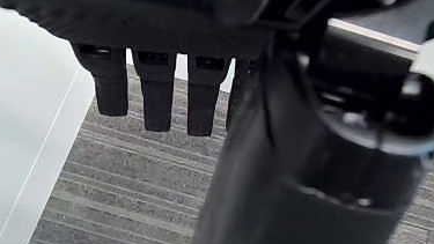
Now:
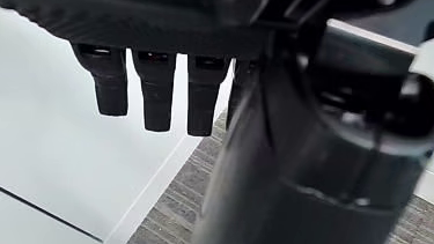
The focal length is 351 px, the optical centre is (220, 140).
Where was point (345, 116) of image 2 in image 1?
on the gripper
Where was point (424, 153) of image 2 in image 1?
on the gripper
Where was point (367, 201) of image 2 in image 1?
on the gripper
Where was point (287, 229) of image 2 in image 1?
on the gripper
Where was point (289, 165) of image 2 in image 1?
on the gripper
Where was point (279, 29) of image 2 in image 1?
on the gripper
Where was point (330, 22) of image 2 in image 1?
on the gripper
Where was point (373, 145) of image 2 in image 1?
on the gripper
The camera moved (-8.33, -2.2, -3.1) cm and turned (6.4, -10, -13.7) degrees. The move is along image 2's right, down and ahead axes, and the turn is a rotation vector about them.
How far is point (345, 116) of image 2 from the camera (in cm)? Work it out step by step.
Same point in image 1: it moves with the camera, so can't triangulate
Estimated depth ≈ 5.2 cm
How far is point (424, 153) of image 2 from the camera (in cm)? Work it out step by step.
Same point in image 1: it moves with the camera, so can't triangulate
Estimated depth ≈ 5.2 cm
